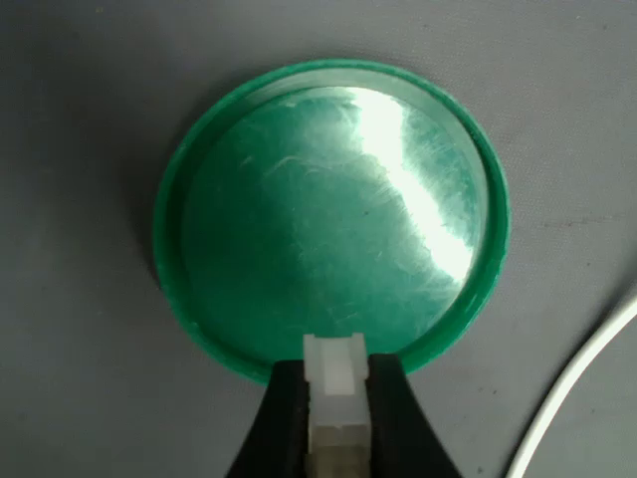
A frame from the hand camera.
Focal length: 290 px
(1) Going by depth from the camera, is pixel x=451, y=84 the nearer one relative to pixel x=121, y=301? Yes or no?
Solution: No.
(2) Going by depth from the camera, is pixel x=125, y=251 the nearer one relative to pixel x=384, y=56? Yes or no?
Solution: Yes.
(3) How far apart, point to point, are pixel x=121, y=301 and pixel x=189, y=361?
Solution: Looks like 2.3in.
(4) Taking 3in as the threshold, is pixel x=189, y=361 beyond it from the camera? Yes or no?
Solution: Yes.
